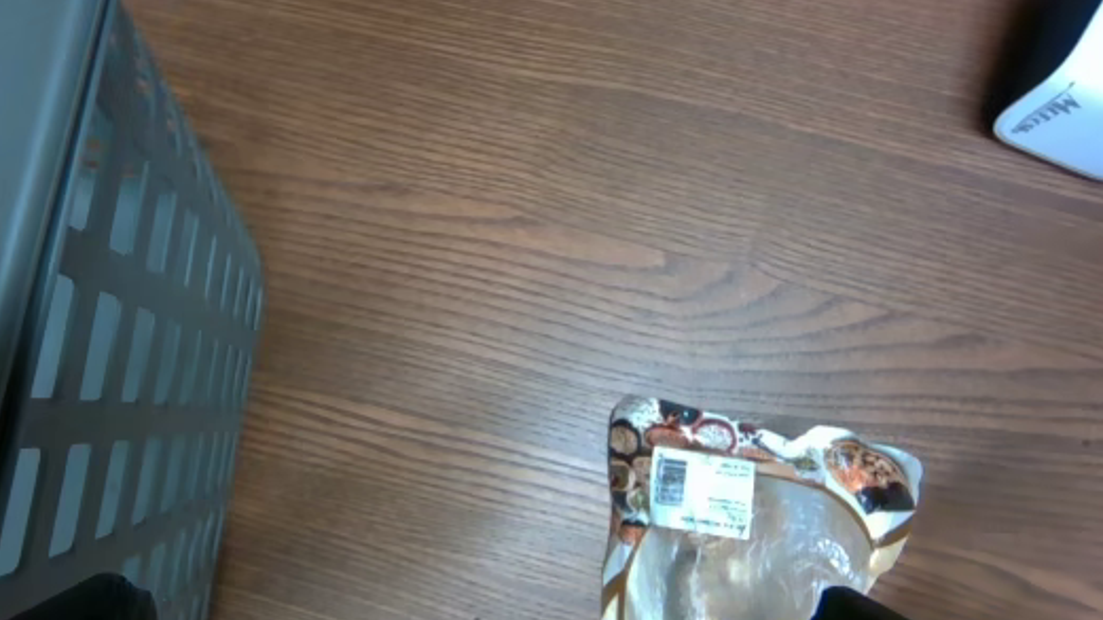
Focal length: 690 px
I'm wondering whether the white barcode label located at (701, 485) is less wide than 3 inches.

Yep.

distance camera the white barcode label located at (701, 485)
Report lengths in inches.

Around 13.3 inches.

